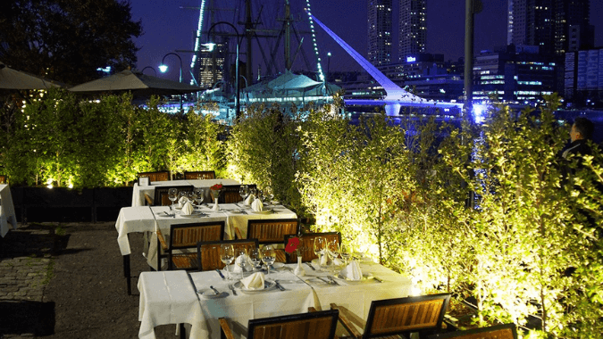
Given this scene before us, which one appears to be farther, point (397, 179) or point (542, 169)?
point (397, 179)

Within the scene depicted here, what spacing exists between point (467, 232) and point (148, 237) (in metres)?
4.52

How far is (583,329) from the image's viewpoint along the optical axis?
102 inches

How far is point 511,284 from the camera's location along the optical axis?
3.31 meters

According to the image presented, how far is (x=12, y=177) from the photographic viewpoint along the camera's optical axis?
9984 mm

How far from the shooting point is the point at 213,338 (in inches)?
146

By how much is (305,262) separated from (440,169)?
1.22 meters

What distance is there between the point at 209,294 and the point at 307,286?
2.10ft

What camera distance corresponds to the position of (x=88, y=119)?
1015 cm

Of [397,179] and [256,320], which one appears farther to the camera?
[397,179]

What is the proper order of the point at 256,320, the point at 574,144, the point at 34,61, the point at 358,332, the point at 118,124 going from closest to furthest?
the point at 256,320, the point at 358,332, the point at 574,144, the point at 118,124, the point at 34,61

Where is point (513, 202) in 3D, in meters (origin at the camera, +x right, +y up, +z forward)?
(1.14, -0.18, 3.30)

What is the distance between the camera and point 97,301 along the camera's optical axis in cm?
591

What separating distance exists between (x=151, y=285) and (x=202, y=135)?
8.24 m

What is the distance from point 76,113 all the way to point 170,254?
216 inches

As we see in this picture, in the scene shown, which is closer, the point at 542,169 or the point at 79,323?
the point at 542,169

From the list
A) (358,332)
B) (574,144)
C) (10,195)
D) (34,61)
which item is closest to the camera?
(358,332)

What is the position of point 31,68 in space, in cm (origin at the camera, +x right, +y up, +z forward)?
(-881, 331, 1997)

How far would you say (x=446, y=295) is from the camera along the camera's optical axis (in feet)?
11.7

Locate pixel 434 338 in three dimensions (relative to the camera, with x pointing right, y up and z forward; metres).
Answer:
(0.62, -0.79, 2.84)

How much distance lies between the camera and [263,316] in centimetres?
375

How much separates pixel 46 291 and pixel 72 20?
15739mm

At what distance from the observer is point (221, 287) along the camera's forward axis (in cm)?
391
